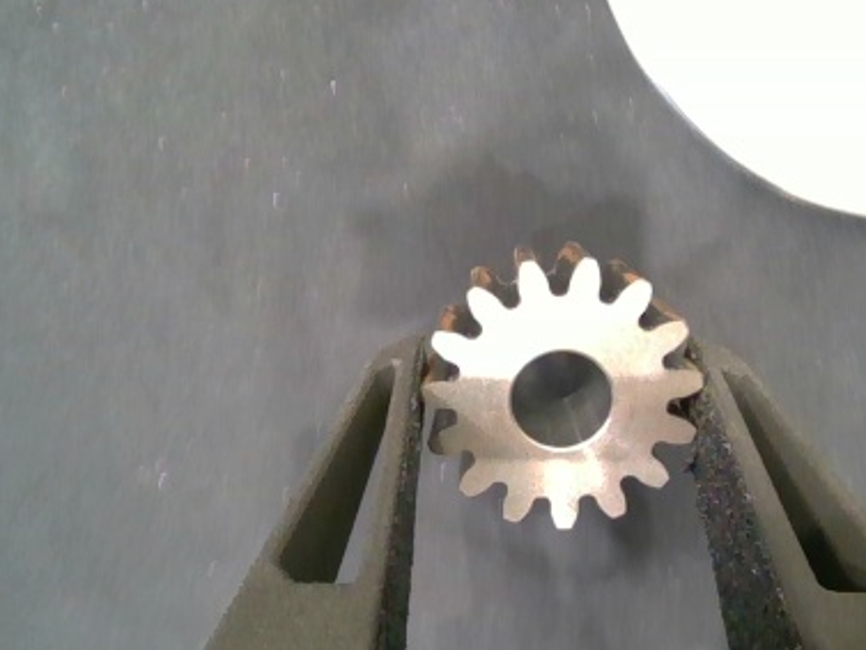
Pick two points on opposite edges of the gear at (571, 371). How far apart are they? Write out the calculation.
True span ~ 3.8 cm
Edges: (505, 482), (630, 274)
Apparent span = sqrt((630 - 505)**2 + (482 - 274)**2) = 243 px
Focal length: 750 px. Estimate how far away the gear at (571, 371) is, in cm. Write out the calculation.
Distance from the camera = focal length * true span / apparent span = 750 * 3.8 / 243 = 11.7 cm
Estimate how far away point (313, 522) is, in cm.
8.6
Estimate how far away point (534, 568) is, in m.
0.17
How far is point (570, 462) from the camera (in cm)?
11.8
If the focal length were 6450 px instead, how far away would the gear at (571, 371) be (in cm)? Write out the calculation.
Distance from the camera = focal length * true span / apparent span = 6450 * 3.8 / 243 = 100.9 cm
